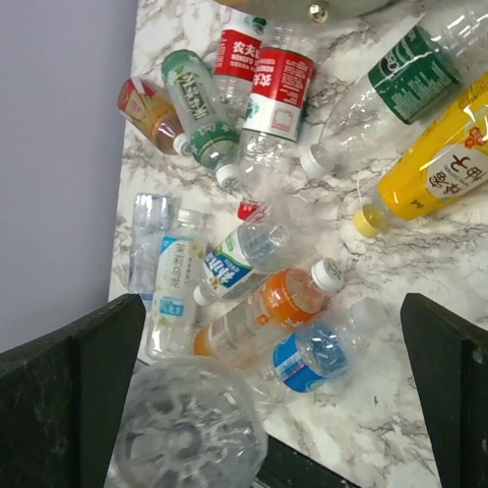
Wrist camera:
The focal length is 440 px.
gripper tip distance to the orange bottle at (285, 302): 11.8 inches
